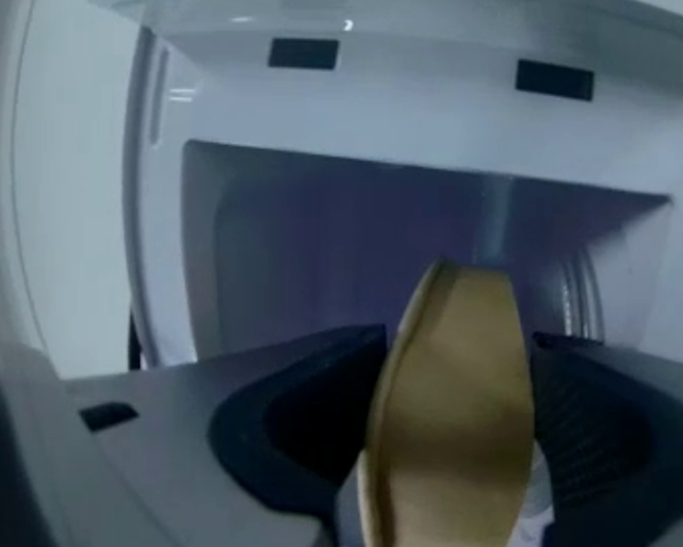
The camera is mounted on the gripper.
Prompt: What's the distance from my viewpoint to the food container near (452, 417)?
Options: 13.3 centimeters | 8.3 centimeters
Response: 8.3 centimeters

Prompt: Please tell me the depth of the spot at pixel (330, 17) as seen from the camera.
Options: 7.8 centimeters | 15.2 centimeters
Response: 7.8 centimeters

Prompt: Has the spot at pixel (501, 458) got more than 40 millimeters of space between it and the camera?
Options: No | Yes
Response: Yes

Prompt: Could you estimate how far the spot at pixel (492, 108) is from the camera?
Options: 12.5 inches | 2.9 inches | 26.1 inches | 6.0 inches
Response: 2.9 inches

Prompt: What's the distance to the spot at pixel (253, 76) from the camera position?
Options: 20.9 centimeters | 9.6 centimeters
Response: 9.6 centimeters

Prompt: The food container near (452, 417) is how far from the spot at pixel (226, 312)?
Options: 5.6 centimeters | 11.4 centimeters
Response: 11.4 centimeters

